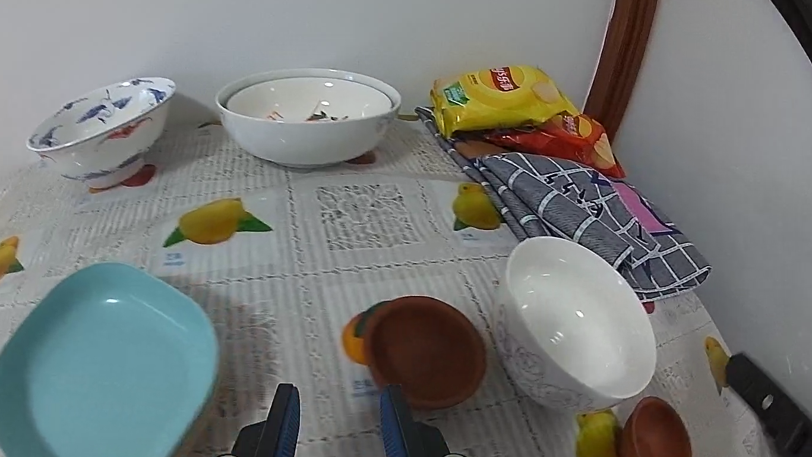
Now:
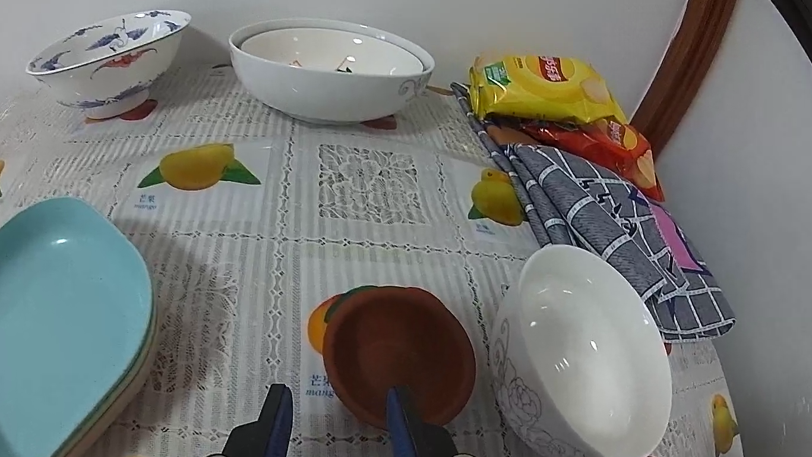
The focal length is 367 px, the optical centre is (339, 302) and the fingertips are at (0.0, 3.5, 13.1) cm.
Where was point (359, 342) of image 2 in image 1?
[388, 347]
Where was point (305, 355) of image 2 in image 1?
[344, 366]
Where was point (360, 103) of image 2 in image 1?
[343, 145]
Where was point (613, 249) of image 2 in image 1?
[582, 231]
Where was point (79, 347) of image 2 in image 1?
[145, 392]
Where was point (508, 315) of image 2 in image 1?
[503, 302]
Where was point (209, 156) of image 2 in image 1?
[222, 211]
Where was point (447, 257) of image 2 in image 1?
[443, 266]
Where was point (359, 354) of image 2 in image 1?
[390, 357]
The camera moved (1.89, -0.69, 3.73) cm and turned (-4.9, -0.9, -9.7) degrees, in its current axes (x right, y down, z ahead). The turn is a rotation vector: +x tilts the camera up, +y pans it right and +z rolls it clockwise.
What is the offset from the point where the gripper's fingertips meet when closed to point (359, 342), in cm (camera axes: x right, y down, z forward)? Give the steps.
In image 1: (388, 347)
Lens distortion: small
Without the rotation = (388, 347) rotated by (4.9, 0.9, 9.7) degrees = (388, 324)
Disparity in x = 388 - 359 = 29 px
Pixels from centre = 388 - 339 = 49 px
Depth = (focal length · move right - pixels from centre · move ahead) / disparity = (367 · 1.89 - 49 · 3.73) / 29 = (693.63 - 182.77) / 29 = 510.86 / 29 = 17.6 cm
Right of the camera = (x - centre x) · depth / focal length = (359 - 339) · 17.6 / 367 = 1.0 cm
Down from the camera = (y - centre y) · depth / focal length = (342 - 302) · 17.6 / 367 = 1.9 cm
From the fingertips = (right, down, depth) - fingertips = (1.0, 1.9, 17.6) - (0.0, 3.5, 13.1) = (1.0, -1.6, 4.5) cm
Would closing now pinch that exact spot? no
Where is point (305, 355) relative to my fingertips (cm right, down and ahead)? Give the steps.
In image 1: (344, 366)
Lens distortion: small
Without the rotation = (344, 366) rotated by (4.9, 0.9, 9.7) degrees = (342, 335)
Disparity in x = 342 - 305 = 37 px
Pixels from centre = 342 - 339 = 3 px
Depth = (focal length · move right - pixels from centre · move ahead) / disparity = (367 · 1.89 - 3 · 3.73) / 37 = (693.63 - 11.19) / 37 = 682.44 / 37 = 18.4 cm
Right of the camera = (x - centre x) · depth / focal length = (305 - 339) · 18.4 / 367 = -1.7 cm
Down from the camera = (y - centre y) · depth / focal length = (355 - 302) · 18.4 / 367 = 2.7 cm
From the fingertips = (right, down, depth) - fingertips = (-1.7, 2.7, 18.4) - (0.0, 3.5, 13.1) = (-1.7, -0.8, 5.3) cm
Would closing now pinch that exact spot? no
